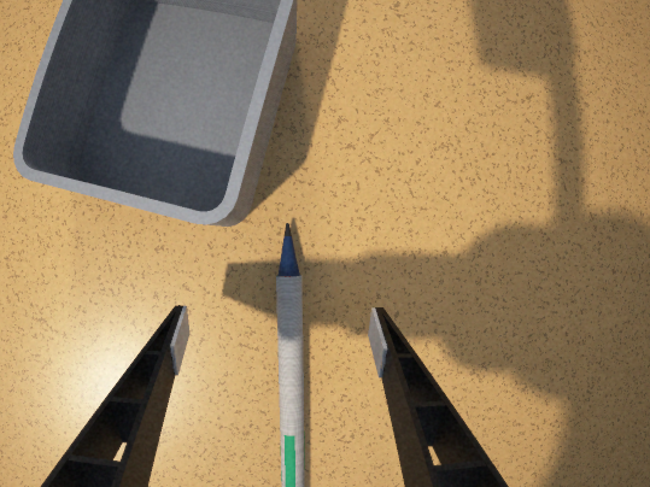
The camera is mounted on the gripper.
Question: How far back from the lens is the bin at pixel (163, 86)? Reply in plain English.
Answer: Maybe 18.3 cm.

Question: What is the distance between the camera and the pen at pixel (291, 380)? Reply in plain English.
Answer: About 18.2 cm.

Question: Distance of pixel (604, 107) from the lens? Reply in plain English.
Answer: Close to 20.2 cm.

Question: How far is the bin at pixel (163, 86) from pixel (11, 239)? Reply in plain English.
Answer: About 10.0 cm, straight-line.

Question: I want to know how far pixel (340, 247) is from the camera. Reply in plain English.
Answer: Depth: 19.3 cm.

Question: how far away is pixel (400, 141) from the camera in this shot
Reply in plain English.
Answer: Looks like 19.4 cm.

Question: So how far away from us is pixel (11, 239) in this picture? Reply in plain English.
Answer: Approximately 18.1 cm.

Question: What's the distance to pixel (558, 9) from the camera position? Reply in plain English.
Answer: Looks like 19.9 cm.

